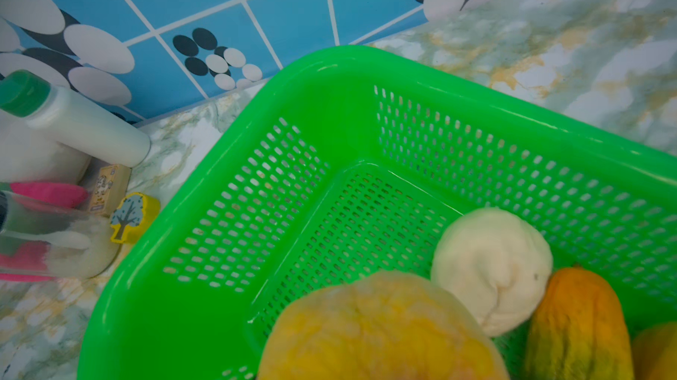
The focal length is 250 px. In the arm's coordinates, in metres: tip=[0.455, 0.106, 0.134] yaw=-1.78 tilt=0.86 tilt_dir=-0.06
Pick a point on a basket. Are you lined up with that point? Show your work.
Basket: pixel (348, 67)
Spot straight below the gripper: (372, 350)
Offset right in the image: about -0.022 m
Offset up in the image: about 0.169 m
Image right, in the arm's axes = (cos(yaw), sin(yaw)) = (cos(-1.78), sin(-1.78)) = (-0.208, -0.978)
Image up, in the arm's axes = (-sin(yaw), cos(yaw)) = (0.978, -0.208)
Move = offset right * image right + offset up * image up = -0.022 * (-0.208, -0.978) + 0.169 * (0.978, -0.208) = (0.170, -0.014) m
Goal = tip + move = (0.455, 0.106) + (0.170, -0.014) = (0.625, 0.092) m
Length of the move = sqrt(0.170^2 + (-0.014)^2) = 0.171 m
Lined up (within 0.02 m)? 0.171 >= 0.02, so no
